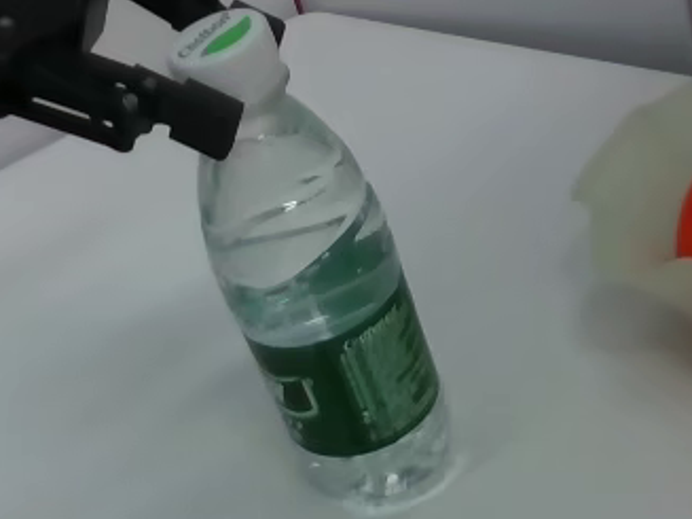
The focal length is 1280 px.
Would the white cap at x=227, y=51 take up more room on the table than the bottle at x=301, y=248? no
A snug case is made for the bottle at x=301, y=248 and another for the white cap at x=227, y=51. Which case should the gripper reach for to store the bottle at x=301, y=248, the smaller box or the bigger box? the bigger box
Scanning the photo bottom row first and moving up, which gets encountered later, the bottle at x=301, y=248 or the white cap at x=227, y=51? the white cap
Printing this photo line by line beginning at the top, would the white cap at x=227, y=51 start printing earlier than the bottle at x=301, y=248? yes
Left or right: which direction should I push the white cap at x=227, y=51 to close its gap with the photo's centre line? right
